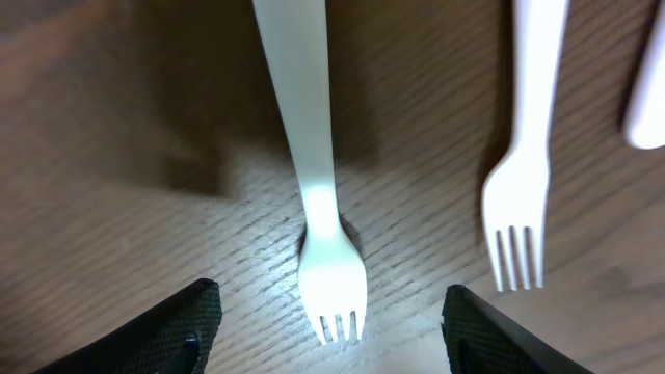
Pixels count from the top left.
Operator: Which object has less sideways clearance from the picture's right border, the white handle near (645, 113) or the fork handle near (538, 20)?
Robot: the white handle
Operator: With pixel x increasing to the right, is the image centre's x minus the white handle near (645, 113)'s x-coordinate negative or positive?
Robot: negative
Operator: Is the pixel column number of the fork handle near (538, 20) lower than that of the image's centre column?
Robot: no
